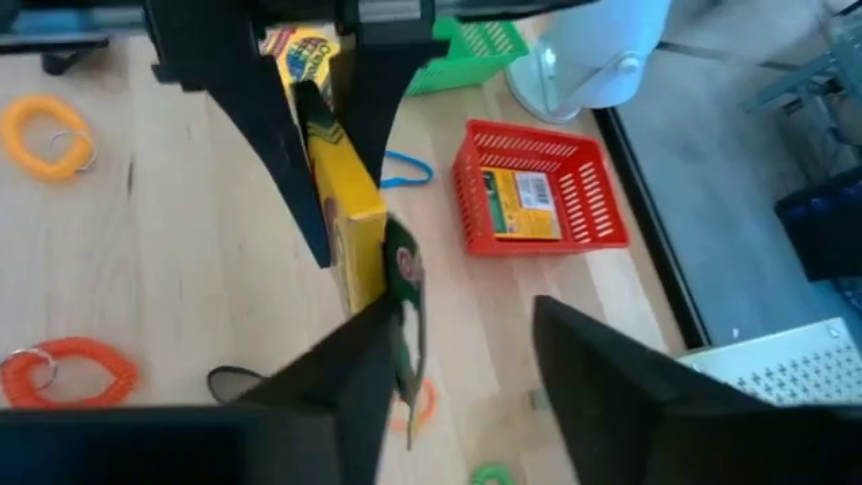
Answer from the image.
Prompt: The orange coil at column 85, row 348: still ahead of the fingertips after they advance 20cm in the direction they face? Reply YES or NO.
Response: NO.

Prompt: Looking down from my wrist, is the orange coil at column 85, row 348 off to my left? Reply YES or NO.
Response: YES.

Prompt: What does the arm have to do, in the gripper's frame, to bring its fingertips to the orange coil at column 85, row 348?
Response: 20.2cm to the left, 8.5cm down and 10.9cm forward.

